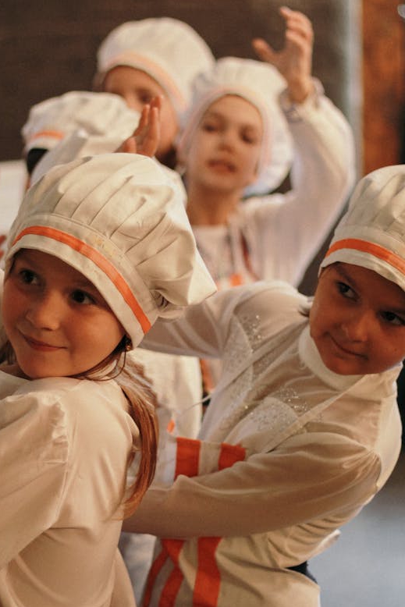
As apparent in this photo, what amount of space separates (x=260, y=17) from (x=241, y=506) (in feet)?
10.4

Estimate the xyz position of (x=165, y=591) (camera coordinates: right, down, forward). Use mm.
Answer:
(-62, 485, 1780)

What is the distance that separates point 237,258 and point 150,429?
54.7 inches

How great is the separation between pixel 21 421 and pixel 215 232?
1600 millimetres

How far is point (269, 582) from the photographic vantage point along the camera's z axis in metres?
1.73

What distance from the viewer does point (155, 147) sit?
5.88ft

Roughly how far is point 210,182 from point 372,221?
111 cm

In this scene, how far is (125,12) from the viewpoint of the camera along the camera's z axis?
444 centimetres

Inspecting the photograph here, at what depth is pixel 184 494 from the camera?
169cm

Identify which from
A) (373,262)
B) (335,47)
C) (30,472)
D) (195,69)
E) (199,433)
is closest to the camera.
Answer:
(30,472)

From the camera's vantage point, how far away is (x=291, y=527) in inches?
68.7

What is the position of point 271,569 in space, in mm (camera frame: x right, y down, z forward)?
(114, 437, 1743)

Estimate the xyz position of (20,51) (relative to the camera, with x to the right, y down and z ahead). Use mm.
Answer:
(-771, -1071, 4433)

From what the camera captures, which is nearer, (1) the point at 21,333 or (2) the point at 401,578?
(1) the point at 21,333

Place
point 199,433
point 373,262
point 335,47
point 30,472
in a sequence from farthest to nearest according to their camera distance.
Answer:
1. point 335,47
2. point 199,433
3. point 373,262
4. point 30,472

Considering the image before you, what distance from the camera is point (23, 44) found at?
14.5 feet

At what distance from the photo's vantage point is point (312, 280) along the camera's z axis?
467cm

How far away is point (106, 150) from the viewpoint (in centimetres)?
195

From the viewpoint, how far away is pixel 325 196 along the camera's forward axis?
2.76 m

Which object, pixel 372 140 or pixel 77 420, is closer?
pixel 77 420

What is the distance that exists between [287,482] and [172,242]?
499 mm

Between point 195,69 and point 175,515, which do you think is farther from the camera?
point 195,69

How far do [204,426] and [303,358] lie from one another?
311 millimetres
